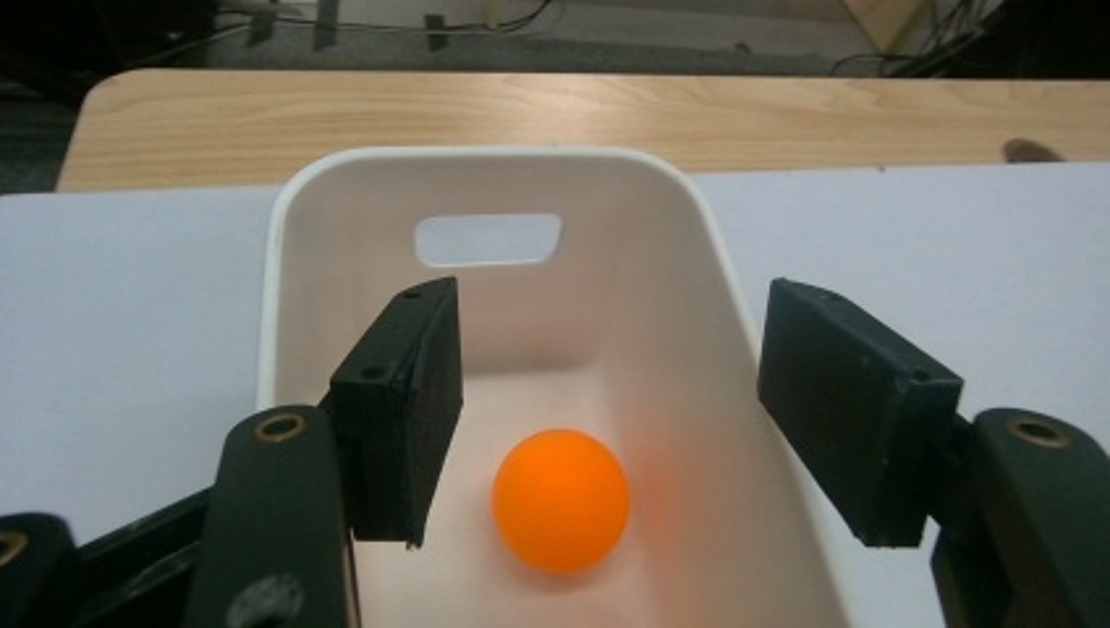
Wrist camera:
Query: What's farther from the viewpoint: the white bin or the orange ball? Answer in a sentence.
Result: Measured from the camera, the farther of the white bin and the orange ball is the orange ball.
